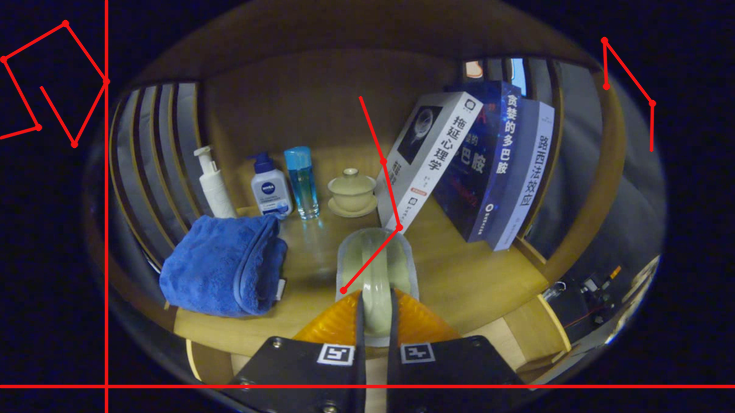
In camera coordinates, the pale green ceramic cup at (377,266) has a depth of 15cm.
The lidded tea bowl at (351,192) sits 30cm from the camera.
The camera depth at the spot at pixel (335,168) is 38cm.
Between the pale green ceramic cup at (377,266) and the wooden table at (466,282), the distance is 14cm.
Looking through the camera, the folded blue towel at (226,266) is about 16cm away.
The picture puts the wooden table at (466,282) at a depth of 20cm.
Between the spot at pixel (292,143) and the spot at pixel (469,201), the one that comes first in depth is the spot at pixel (469,201).
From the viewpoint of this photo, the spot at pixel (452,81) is 31cm away.
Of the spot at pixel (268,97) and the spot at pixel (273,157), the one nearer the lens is the spot at pixel (268,97).
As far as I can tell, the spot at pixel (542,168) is 17cm from the camera.
